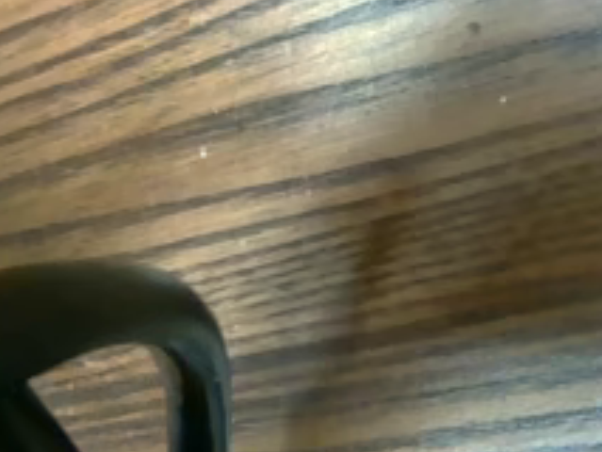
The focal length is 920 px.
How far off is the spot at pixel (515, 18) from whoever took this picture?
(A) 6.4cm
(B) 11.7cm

(B) 11.7cm

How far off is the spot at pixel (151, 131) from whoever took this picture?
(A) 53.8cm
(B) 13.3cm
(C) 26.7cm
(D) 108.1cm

(B) 13.3cm

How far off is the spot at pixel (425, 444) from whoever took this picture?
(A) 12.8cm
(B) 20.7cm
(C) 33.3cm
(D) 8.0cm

(A) 12.8cm

